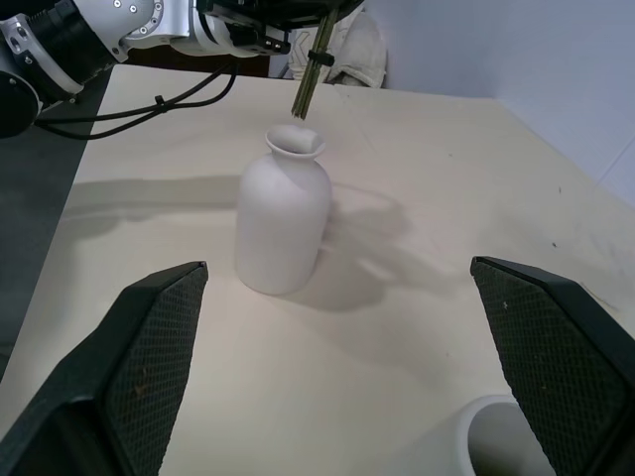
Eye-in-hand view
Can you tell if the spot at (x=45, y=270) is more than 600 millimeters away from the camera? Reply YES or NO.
NO

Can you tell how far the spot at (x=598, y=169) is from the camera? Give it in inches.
roughly 26.5 inches

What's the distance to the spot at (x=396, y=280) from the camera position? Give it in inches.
roughly 15.5 inches

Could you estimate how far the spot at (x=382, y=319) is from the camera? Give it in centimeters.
roughly 35.5 centimeters

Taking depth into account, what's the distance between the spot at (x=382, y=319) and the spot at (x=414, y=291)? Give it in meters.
roughly 0.054 meters

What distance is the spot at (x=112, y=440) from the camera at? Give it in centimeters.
roughly 5.8 centimeters

